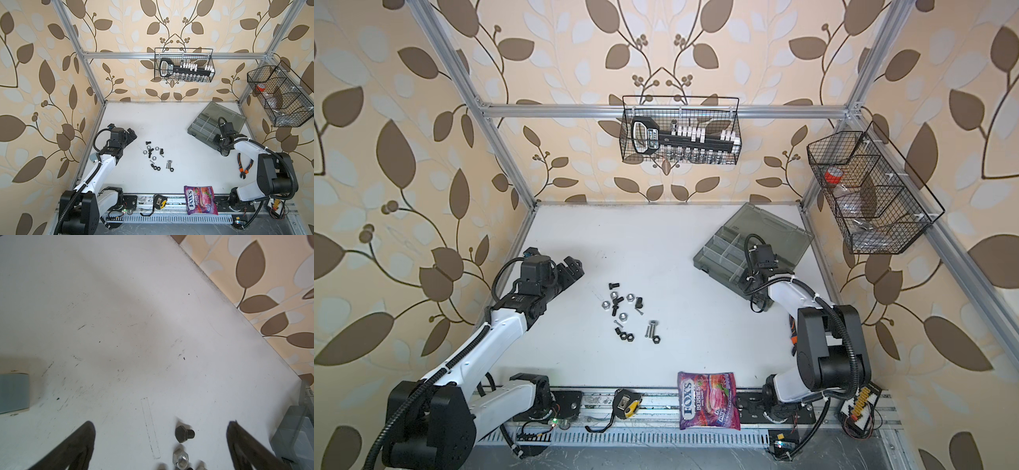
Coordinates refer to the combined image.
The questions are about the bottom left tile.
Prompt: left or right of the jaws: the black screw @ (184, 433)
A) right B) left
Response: A) right

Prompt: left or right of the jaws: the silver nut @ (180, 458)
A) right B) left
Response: A) right

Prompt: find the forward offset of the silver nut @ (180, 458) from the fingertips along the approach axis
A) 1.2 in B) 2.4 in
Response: B) 2.4 in

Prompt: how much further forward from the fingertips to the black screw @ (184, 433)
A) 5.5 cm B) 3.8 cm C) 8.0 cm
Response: C) 8.0 cm

